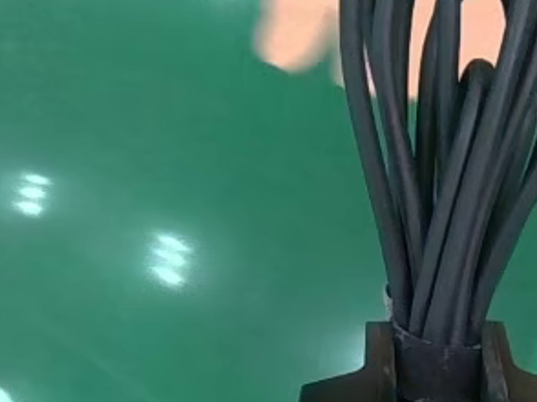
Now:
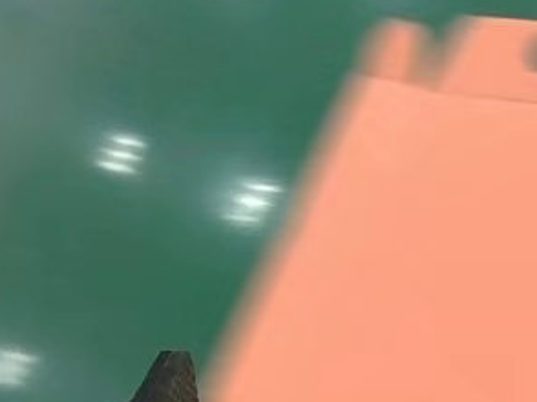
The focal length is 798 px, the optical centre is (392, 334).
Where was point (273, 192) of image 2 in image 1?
out of view
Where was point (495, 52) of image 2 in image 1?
out of view
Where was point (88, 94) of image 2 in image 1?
out of view
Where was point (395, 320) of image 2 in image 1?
out of view
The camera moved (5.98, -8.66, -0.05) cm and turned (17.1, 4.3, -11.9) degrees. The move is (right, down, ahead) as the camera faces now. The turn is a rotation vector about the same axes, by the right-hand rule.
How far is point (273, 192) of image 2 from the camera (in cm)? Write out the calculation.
In image 1: out of view, so can't triangulate
Estimated depth: about 56.7 cm
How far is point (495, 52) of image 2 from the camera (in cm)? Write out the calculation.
In image 1: out of view, so can't triangulate
Estimated depth: about 46.1 cm
